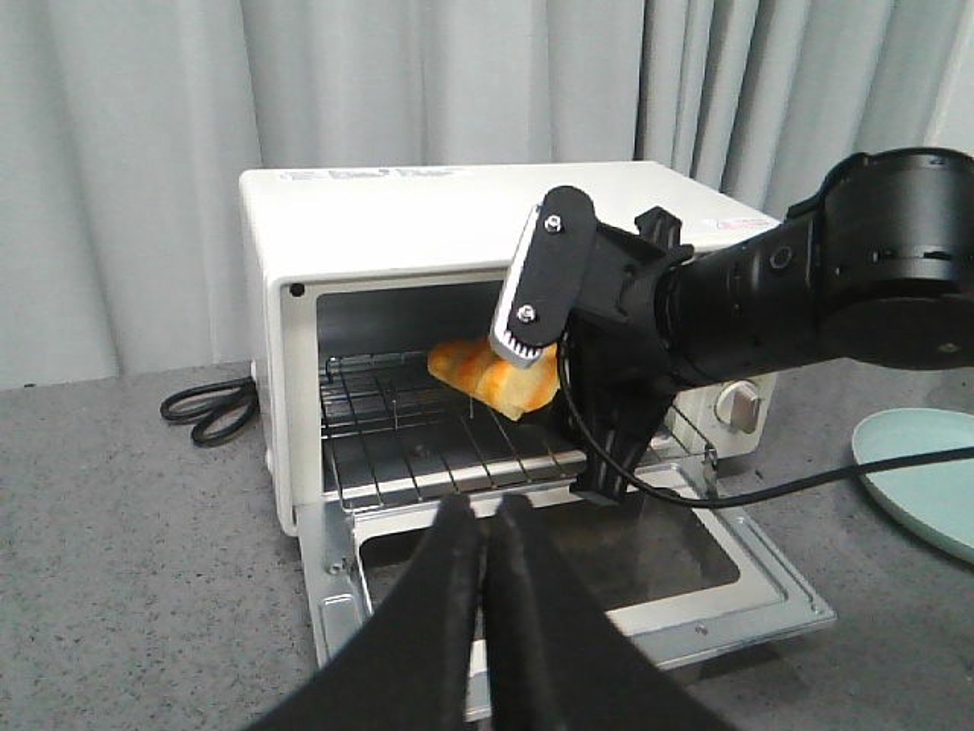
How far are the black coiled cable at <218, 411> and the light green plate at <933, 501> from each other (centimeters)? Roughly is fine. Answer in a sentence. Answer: The light green plate at <933, 501> lies at a distance from the black coiled cable at <218, 411> of about 57 centimeters.
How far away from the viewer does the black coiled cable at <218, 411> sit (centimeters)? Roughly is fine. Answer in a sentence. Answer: The picture puts the black coiled cable at <218, 411> at a depth of 61 centimeters.
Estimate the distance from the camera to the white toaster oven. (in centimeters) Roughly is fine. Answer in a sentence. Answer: From the viewpoint of this photo, the white toaster oven is 41 centimeters away.
